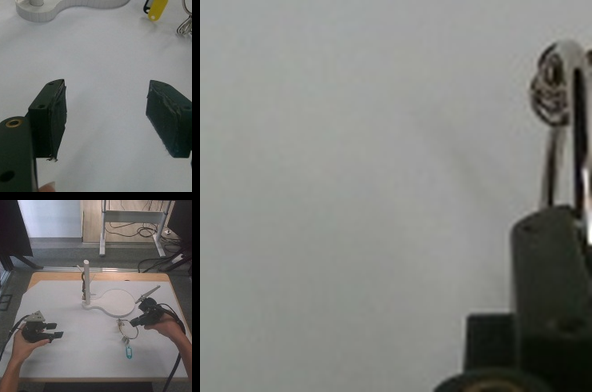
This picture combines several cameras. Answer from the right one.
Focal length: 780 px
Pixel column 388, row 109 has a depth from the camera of 253 mm.
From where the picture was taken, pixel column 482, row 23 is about 249 mm away.
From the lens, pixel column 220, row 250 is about 261 mm away.
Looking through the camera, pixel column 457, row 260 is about 234 mm away.
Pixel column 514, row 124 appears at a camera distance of 238 mm.
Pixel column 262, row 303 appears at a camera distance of 251 mm.
